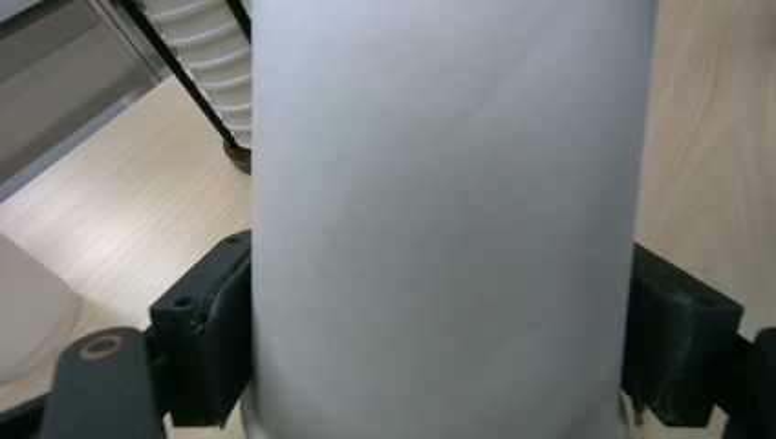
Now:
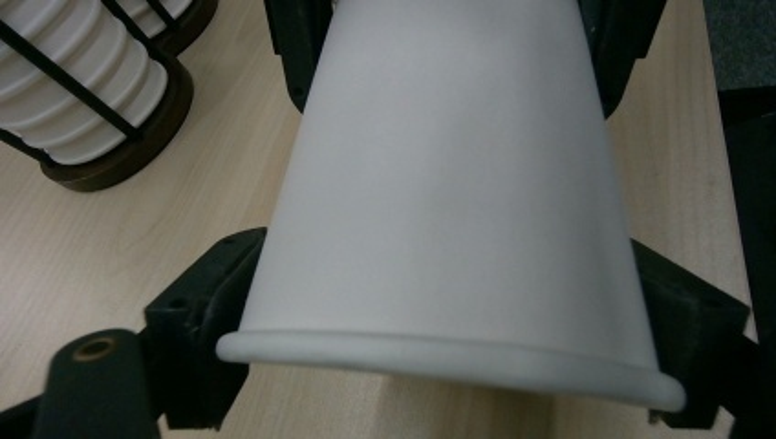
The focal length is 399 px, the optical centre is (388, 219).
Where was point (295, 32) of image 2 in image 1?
moved
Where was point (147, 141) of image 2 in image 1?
hidden
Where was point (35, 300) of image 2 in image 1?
[190, 252]
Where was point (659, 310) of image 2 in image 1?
on the gripper
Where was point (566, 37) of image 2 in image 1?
out of view
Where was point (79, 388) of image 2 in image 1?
on the gripper
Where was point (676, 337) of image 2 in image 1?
on the gripper
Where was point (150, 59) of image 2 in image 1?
hidden
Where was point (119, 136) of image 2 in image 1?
hidden
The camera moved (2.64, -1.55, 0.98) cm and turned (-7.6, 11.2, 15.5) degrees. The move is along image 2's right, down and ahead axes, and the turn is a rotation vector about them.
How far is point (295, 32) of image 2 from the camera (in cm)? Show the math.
In image 1: it moved, so can't triangulate
Depth by eye ≈ 10.1 cm
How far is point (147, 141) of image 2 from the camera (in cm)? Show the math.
In image 1: hidden, so can't triangulate
Depth by eye ≈ 22.5 cm
